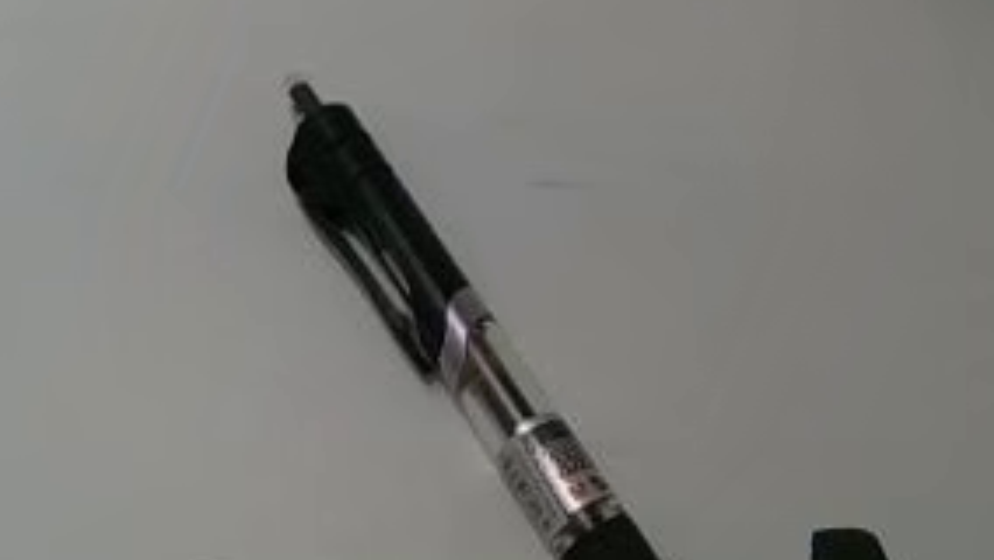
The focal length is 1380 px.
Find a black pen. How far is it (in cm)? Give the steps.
Location: (526, 449)
Edges: (523, 514), (595, 464)
Size in the image = √((595 − 523)² + (514 − 464)²) = 88 px
Real size ≈ 1.4 cm
Distance from the camera = focal length × real size / size in the image = 1380 × 1.4 / 88 = 22.0 cm
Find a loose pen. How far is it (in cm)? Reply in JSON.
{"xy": [470, 369], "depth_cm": 23.1}
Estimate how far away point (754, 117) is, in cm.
26.2
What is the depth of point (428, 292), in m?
0.24
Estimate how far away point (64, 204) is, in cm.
26.0
